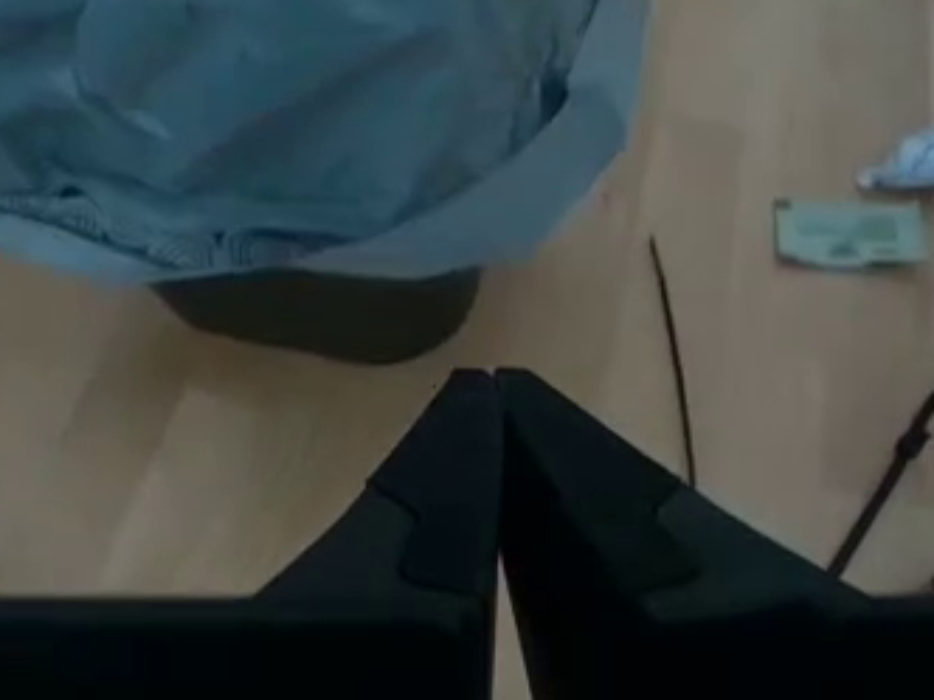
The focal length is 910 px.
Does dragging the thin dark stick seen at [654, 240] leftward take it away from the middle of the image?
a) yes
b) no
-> b
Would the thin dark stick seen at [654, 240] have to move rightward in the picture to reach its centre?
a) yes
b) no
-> b
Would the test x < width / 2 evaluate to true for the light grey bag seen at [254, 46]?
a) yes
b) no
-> a
